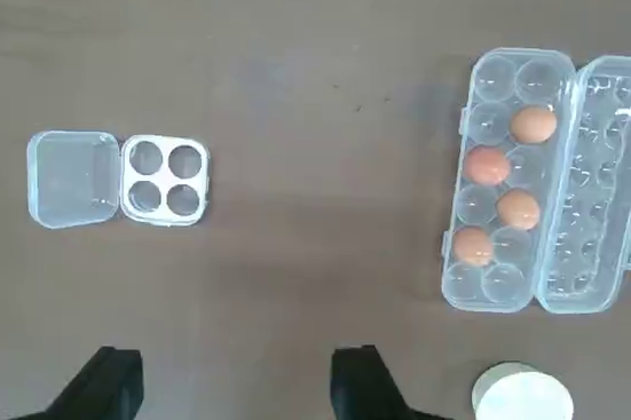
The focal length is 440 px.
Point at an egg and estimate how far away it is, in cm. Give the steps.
Pixel: (518, 208)
Edges: (513, 225), (525, 191)
Span in the image = sqrt((525 - 513)^2 + (225 - 191)^2) = 36 px
Real span ≈ 4.2 cm
Depth = focal length * real span / span in the image = 440 * 4.2 / 36 = 51.3 cm
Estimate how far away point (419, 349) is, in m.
0.59
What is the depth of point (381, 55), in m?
0.52
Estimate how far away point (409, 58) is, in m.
0.52
